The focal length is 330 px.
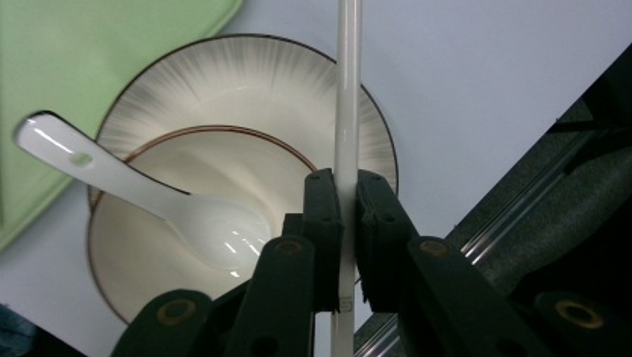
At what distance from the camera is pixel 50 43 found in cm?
18.2

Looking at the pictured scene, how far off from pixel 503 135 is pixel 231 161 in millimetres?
211

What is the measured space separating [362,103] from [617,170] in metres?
1.317

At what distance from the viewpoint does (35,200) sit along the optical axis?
0.639 feet

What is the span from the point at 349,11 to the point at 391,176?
0.143m

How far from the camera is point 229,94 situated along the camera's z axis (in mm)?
202

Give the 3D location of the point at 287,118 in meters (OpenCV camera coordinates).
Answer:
(-0.019, -0.039, 0.213)

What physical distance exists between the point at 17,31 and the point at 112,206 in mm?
121

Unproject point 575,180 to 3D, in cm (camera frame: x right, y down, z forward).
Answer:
(83.5, 0.7, 105.7)

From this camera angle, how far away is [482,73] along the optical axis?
246mm

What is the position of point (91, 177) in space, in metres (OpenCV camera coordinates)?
(-0.088, 0.000, 0.128)

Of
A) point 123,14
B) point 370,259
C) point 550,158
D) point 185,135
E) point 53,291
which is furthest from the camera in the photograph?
point 550,158

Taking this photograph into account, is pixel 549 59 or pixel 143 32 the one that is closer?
pixel 143 32

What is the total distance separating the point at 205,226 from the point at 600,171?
52.57 inches

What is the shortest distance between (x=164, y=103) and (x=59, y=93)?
0.061 meters

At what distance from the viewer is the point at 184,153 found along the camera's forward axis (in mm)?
172

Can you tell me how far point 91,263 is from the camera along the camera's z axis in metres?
0.145

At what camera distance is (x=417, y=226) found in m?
0.257

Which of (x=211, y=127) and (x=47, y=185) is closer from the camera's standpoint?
(x=211, y=127)

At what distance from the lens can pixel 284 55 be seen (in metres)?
0.188

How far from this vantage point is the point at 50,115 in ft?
0.378

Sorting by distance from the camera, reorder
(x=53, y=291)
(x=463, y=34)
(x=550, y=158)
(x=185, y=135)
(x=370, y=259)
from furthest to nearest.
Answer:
(x=550, y=158) → (x=463, y=34) → (x=53, y=291) → (x=185, y=135) → (x=370, y=259)
